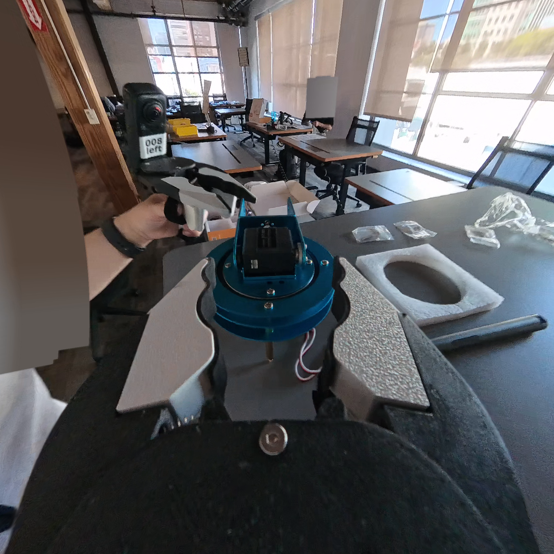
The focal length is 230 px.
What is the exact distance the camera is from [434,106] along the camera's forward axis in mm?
3348

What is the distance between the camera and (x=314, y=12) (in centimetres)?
467.6

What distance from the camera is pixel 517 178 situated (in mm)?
1898

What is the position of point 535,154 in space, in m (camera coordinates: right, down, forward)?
(1.992, -0.946, 1.794)

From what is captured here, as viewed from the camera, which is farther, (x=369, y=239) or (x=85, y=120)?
(x=85, y=120)

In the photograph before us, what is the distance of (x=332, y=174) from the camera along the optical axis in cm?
257.6

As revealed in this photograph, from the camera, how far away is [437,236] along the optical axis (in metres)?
0.383

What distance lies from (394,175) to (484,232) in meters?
2.122

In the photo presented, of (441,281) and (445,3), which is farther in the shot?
(445,3)

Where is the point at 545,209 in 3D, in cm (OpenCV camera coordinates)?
(53.1, -13.4, 46.0)

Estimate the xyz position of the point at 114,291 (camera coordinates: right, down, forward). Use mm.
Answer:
(-1018, 93, 1461)

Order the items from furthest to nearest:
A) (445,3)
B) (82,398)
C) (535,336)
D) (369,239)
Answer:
(445,3), (369,239), (535,336), (82,398)

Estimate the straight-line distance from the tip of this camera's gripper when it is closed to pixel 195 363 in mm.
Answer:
94

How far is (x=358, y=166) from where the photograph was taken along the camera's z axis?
2754 mm

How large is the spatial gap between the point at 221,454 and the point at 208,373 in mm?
25

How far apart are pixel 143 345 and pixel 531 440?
264 mm

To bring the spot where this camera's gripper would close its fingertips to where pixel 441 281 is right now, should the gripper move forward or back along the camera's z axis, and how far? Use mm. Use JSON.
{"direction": "forward", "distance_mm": 147}

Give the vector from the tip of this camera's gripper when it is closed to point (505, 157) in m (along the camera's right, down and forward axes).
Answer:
(1.924, -0.990, 1.805)

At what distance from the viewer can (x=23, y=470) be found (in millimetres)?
172

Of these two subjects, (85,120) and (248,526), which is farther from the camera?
(85,120)

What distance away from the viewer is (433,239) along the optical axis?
37.7 cm

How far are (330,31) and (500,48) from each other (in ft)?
10.491

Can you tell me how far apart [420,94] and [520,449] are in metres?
4.717

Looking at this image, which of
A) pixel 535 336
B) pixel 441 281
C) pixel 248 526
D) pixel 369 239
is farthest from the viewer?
pixel 369 239

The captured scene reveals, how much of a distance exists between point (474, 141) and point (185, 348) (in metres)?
4.360

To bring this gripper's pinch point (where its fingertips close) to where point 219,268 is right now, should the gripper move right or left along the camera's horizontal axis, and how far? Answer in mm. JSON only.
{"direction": "left", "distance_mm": 49}

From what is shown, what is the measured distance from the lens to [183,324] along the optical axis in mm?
85
